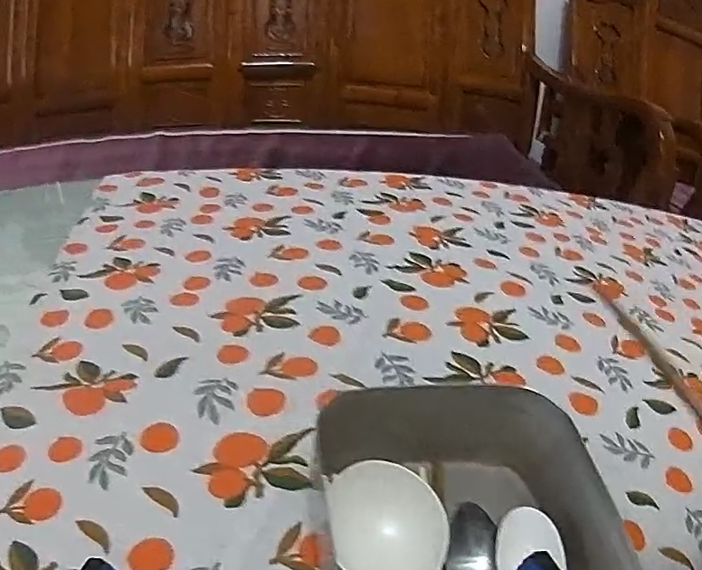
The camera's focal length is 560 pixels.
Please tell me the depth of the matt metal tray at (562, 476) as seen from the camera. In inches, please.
9.5 in

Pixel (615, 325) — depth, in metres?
0.429 m

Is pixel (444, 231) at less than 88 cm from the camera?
yes

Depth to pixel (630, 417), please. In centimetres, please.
33.0 cm

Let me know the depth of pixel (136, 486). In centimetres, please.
24.8 cm

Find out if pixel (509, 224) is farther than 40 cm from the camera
yes

